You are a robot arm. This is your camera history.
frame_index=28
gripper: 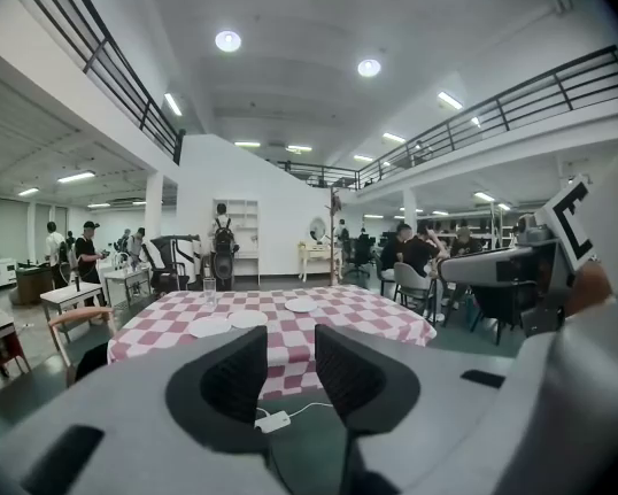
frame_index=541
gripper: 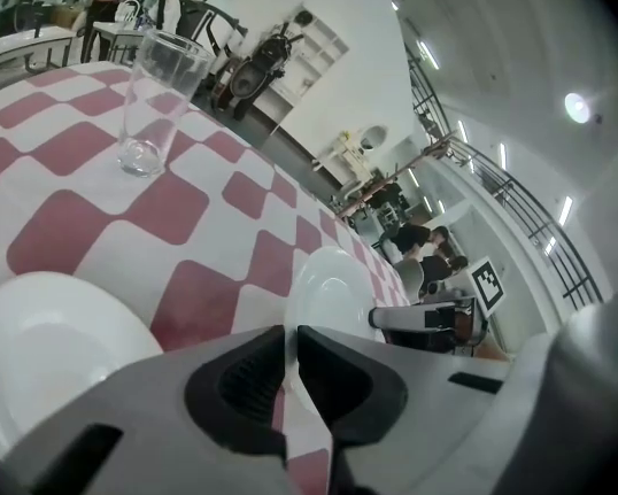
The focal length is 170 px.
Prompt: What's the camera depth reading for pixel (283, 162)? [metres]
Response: 2.31 meters

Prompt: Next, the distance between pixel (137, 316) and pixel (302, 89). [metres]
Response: 3.50 meters

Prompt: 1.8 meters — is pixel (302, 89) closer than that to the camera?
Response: No

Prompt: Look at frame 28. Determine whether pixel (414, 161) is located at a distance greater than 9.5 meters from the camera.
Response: No

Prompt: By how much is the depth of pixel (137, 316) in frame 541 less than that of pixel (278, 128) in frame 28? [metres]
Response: 6.46 meters

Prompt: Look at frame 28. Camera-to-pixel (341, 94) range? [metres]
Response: 4.63 meters

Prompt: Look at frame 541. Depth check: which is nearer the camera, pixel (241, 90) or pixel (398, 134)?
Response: Pixel (241, 90)

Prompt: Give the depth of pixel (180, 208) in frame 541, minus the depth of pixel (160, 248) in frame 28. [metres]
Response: -2.08 meters

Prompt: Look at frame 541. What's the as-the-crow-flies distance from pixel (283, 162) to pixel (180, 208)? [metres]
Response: 2.47 meters

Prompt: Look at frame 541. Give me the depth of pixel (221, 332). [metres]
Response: 0.13 meters

